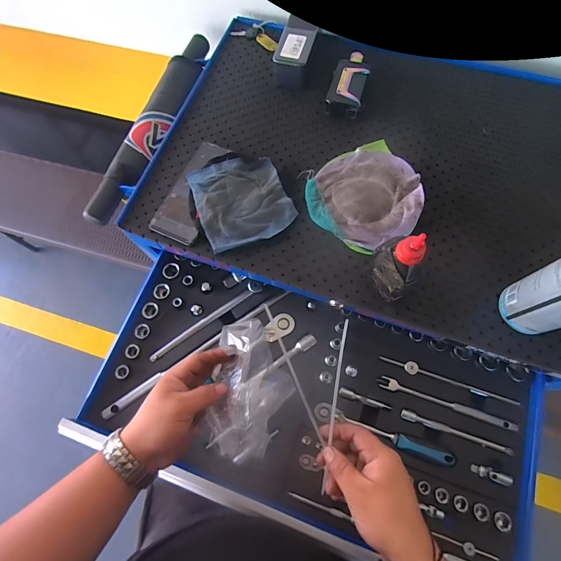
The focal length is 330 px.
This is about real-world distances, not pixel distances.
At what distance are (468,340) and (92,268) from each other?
1520 millimetres

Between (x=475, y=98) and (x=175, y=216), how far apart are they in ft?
1.688

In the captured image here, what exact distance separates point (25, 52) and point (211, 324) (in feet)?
4.073

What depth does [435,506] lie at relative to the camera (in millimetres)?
416

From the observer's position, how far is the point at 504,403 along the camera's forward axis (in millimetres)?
461

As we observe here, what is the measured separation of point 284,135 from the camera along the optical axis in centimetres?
52.5

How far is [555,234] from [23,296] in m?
2.091

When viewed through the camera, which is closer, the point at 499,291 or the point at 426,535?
the point at 426,535

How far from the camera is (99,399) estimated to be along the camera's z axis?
48.3cm

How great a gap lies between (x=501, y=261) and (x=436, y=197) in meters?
0.122

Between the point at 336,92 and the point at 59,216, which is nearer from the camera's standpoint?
the point at 336,92

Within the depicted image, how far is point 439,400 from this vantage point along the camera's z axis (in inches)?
18.28

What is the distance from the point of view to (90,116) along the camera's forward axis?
4.916 feet

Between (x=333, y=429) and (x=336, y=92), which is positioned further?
(x=336, y=92)

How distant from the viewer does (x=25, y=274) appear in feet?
5.446

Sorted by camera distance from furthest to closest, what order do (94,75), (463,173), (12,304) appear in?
(12,304) > (94,75) > (463,173)

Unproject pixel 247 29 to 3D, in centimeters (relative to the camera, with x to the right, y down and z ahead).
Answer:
(-6.0, -45.3, 59.7)

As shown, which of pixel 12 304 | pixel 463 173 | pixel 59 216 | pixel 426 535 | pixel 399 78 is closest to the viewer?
pixel 426 535

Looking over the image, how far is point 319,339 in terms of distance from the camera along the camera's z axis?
1.647ft

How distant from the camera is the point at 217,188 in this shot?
48.2cm

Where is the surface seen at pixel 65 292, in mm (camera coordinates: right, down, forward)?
(-1032, 58, 1587)

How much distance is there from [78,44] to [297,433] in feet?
4.589

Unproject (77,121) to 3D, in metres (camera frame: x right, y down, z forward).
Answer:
(-0.919, -0.718, 1.499)
